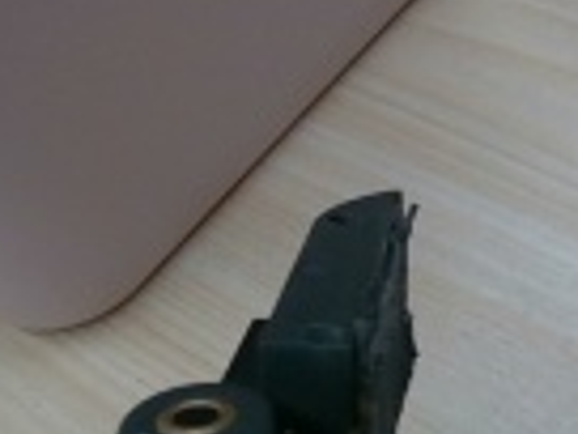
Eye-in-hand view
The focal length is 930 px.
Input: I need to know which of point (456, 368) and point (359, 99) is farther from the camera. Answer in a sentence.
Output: Between point (456, 368) and point (359, 99), the more distant from the lens is point (359, 99).
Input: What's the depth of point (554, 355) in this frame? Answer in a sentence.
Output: Looking through the camera, point (554, 355) is about 6.5 inches away.
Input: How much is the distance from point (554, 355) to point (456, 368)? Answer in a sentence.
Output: The distance separating point (554, 355) and point (456, 368) is roughly 0.7 inches.
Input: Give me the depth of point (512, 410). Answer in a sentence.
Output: The camera sees point (512, 410) at a depth of 6.4 inches.
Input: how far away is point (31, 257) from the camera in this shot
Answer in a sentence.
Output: The range from the camera to point (31, 257) is 7.0 inches.
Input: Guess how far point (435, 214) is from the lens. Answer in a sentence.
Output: Seen from the camera, point (435, 214) lies at a depth of 7.6 inches.
